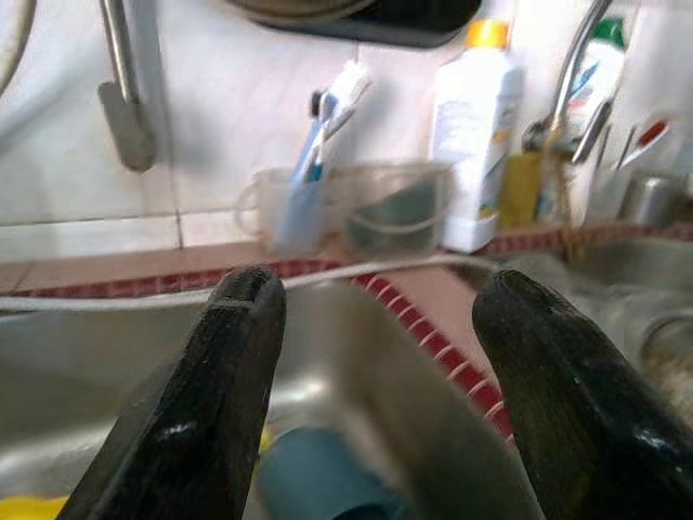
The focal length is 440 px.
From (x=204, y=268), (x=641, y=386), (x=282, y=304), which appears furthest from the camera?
(x=204, y=268)

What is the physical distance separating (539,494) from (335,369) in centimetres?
38.4

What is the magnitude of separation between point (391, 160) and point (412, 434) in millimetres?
303

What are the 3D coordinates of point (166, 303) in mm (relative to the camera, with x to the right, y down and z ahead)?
(-158, 41, 377)

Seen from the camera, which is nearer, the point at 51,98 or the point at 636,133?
the point at 51,98

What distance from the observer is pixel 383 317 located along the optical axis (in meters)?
0.39

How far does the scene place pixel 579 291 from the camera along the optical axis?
573 millimetres

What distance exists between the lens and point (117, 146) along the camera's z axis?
1.128 feet

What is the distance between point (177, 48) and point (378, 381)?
1.155 ft

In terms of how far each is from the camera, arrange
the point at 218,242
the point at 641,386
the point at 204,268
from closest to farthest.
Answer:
the point at 641,386 → the point at 204,268 → the point at 218,242

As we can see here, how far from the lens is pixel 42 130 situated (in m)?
0.38

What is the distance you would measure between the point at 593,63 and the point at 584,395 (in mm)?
573

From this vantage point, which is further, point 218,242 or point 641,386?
point 218,242

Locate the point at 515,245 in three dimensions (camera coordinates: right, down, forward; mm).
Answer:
(201, -13, 530)

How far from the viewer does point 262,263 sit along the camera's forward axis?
0.44 meters

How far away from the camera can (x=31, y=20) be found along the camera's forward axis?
0.30 metres

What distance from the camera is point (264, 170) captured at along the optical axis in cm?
45.0

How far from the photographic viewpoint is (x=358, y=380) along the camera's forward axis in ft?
1.41

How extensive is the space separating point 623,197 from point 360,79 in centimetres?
45.4

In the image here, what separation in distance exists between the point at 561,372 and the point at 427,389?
0.901 ft

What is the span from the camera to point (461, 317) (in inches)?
14.12

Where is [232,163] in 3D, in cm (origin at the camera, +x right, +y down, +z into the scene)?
(-12.1, -9.6, 45.0)

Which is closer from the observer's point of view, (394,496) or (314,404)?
(394,496)
